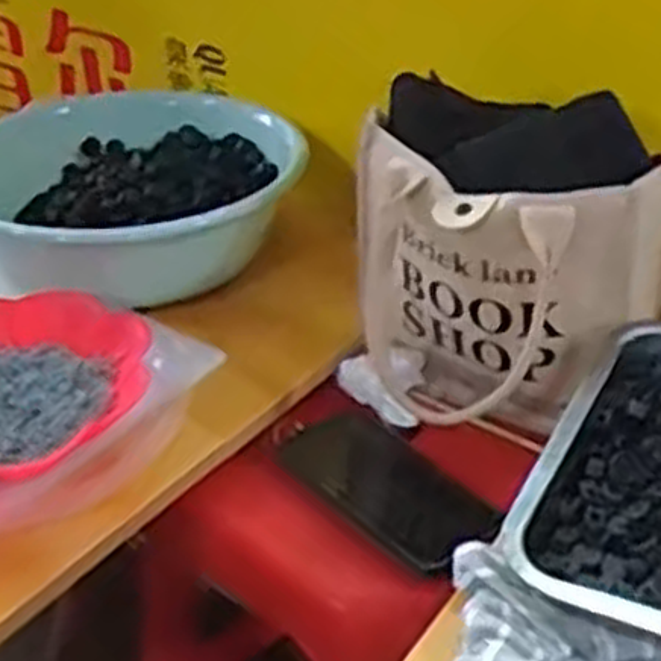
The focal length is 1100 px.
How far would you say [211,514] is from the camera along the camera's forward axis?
77.6cm

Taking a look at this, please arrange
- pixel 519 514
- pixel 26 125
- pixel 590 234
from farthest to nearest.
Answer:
pixel 26 125
pixel 590 234
pixel 519 514

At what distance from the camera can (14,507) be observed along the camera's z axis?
71.1 centimetres

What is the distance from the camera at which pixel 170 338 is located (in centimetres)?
81.2

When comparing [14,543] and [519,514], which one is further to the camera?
[14,543]

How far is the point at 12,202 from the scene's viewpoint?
3.278 ft

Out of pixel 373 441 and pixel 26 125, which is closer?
pixel 373 441

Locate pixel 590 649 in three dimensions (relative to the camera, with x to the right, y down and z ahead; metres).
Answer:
(0.127, 0.155, 0.546)

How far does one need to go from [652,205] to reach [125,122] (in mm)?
525

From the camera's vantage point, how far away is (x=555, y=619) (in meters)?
0.560

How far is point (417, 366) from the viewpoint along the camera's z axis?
83.6 cm

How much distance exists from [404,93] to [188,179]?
0.748ft

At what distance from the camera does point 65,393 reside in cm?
77.2

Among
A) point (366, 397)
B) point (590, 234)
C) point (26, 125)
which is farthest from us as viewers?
point (26, 125)

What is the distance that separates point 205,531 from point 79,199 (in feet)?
1.040

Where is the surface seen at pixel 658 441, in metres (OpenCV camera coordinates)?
(0.190, 0.064, 0.636)

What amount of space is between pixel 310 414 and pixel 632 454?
0.869 feet

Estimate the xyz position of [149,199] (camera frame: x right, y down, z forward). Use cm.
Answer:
(-15.2, -11.1, 92.9)

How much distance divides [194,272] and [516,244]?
299 mm

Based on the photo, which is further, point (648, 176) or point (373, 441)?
point (373, 441)

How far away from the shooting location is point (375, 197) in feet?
2.428

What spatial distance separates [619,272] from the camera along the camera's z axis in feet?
2.276

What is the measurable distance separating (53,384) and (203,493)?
0.421 feet
